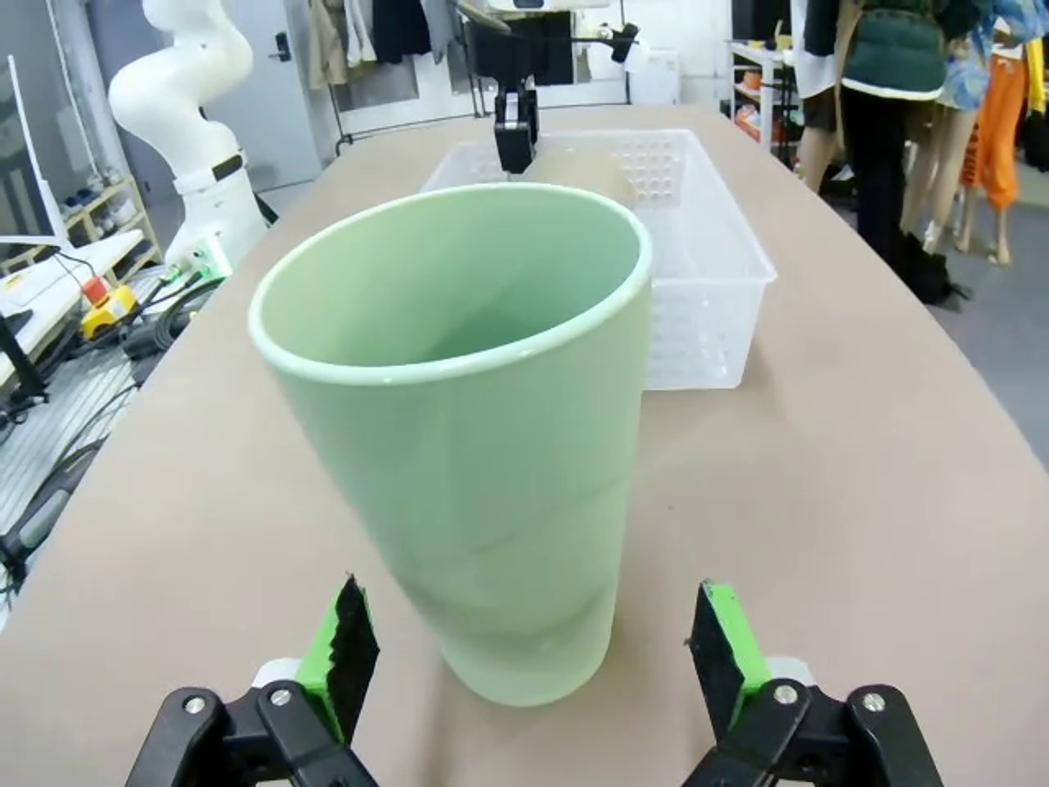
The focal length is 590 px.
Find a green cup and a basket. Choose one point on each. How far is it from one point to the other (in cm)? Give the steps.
Green cup: pixel (453, 336), depth ≈ 16.7 cm
Basket: pixel (708, 291), depth ≈ 26.9 cm
Difference across the image ≈ 11.2 cm
Depth difference = 26.9 − 16.7 = 10.2 cm
Distance = √(difference across the image² + depth difference²) = √(11.2² + 10.2²) = 15.1 cm
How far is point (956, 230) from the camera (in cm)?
219.6
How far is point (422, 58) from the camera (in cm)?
333.6
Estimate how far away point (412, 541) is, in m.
0.124
